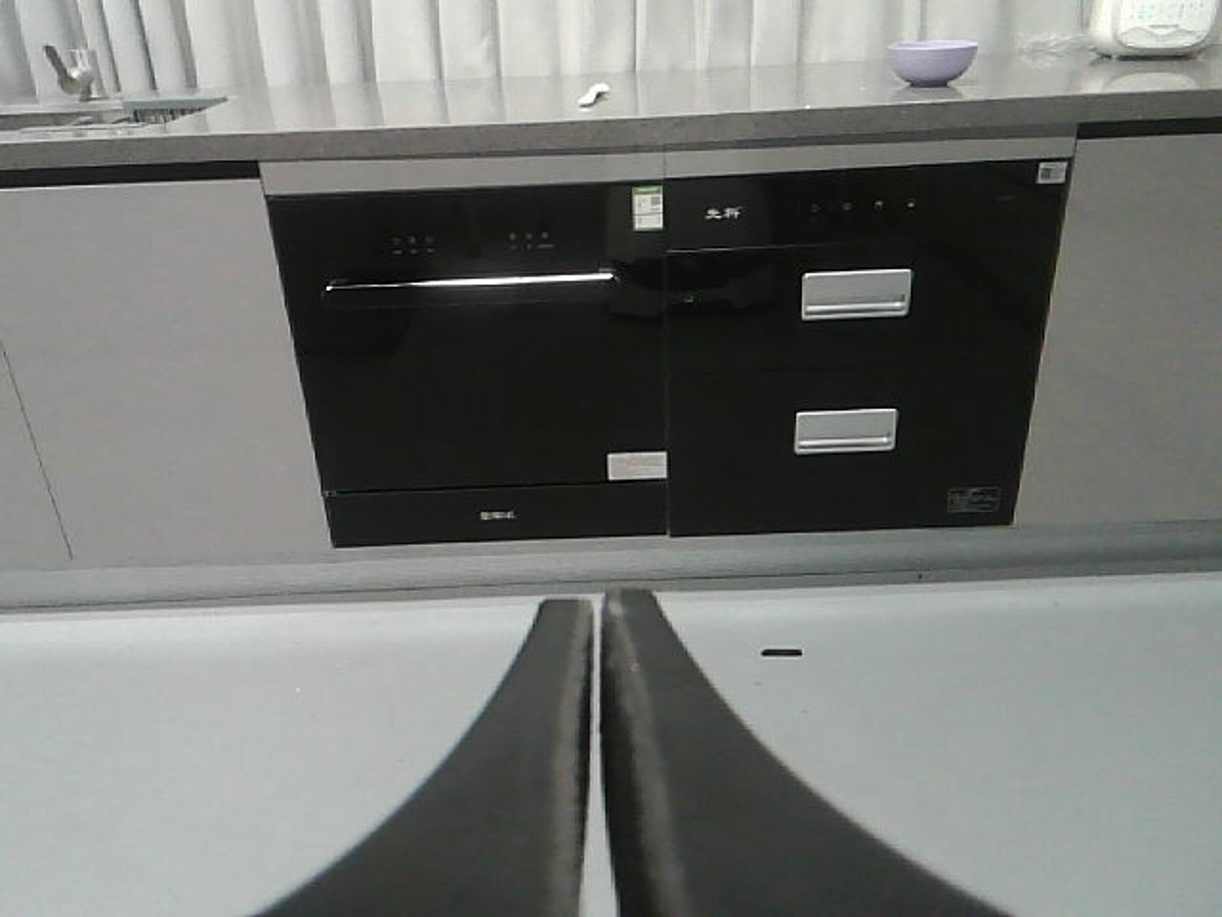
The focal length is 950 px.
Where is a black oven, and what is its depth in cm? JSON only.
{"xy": [478, 325], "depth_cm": 146.3}
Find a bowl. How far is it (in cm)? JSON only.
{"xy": [919, 62], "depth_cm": 141.8}
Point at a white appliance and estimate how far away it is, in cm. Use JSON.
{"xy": [1177, 37], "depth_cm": 160.3}
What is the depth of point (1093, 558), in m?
1.653
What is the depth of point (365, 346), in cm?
147.8
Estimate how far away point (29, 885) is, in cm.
115.9
